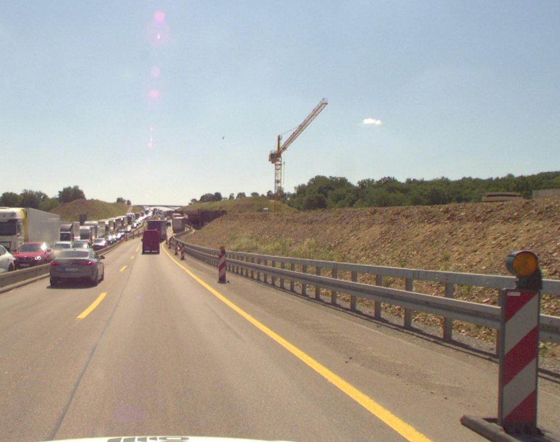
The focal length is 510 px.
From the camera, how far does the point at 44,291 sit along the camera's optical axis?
1565cm

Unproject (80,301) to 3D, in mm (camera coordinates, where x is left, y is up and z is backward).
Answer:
(5465, -2178, -13040)

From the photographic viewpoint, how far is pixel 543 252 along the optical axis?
18.0m

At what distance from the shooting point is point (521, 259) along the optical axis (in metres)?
18.3

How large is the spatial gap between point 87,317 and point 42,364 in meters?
4.22

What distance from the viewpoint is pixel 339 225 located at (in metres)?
38.3

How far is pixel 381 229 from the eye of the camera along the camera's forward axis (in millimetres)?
31649

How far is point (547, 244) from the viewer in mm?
18375

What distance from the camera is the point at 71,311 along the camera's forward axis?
1098 centimetres

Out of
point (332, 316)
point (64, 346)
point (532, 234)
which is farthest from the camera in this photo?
point (532, 234)

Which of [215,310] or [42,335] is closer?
[42,335]

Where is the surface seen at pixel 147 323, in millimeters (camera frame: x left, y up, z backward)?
(2614, -1971, -9586)

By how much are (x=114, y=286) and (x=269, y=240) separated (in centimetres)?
3214

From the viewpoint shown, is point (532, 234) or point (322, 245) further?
point (322, 245)

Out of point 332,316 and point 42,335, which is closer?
point 42,335

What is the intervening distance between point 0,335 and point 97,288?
899 cm

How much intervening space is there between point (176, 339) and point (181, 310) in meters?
3.81

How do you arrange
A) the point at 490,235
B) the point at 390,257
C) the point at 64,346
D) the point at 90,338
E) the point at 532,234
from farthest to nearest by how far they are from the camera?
1. the point at 390,257
2. the point at 490,235
3. the point at 532,234
4. the point at 90,338
5. the point at 64,346

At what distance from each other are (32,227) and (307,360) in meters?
31.7

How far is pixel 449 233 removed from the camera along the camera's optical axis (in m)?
24.6

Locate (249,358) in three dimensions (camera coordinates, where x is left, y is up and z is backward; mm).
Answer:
(464, -1858, -7023)

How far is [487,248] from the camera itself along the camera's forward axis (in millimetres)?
20722

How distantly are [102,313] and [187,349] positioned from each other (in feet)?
13.9
